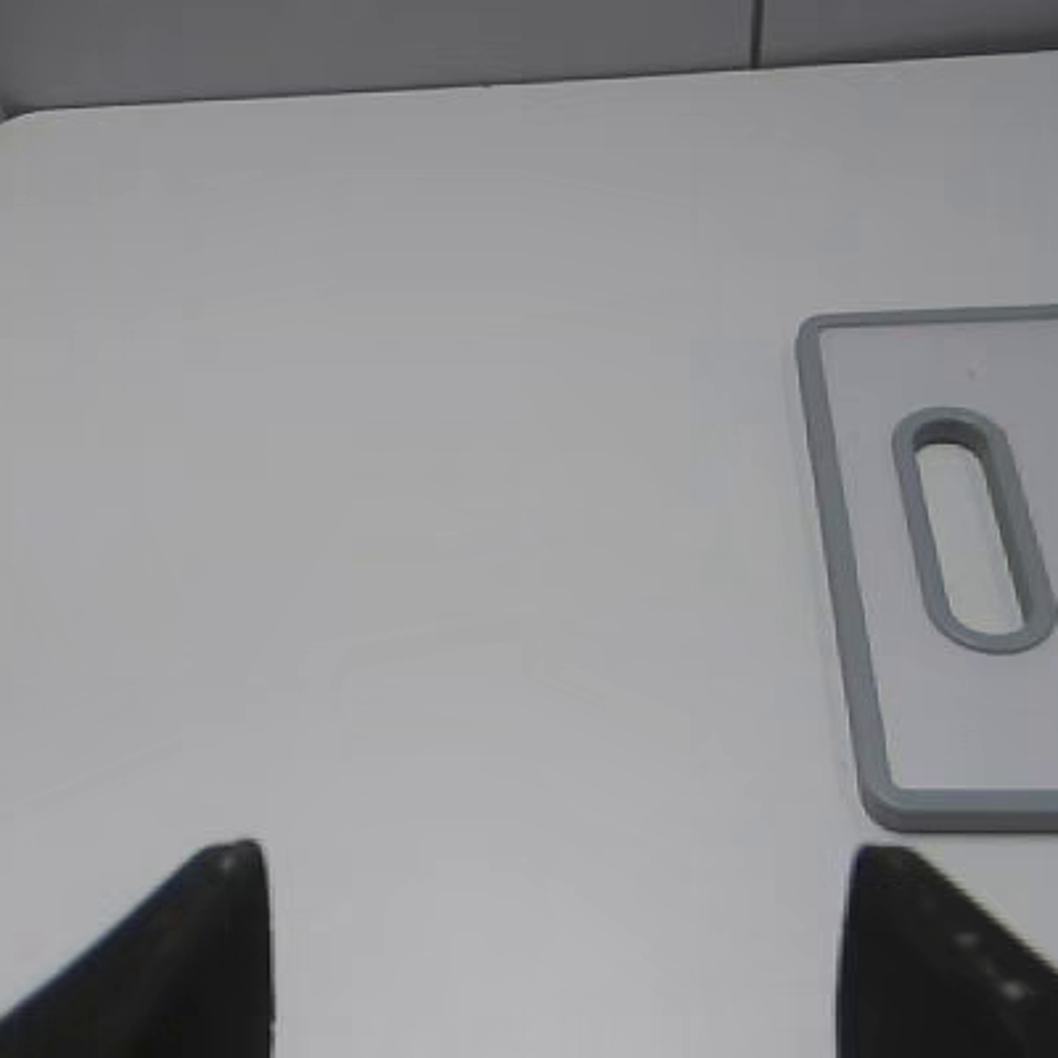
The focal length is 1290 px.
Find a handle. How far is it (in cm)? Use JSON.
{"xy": [940, 424], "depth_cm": 46.9}
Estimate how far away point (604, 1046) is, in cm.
33.8
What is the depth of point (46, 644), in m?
0.442
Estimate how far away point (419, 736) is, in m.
0.406
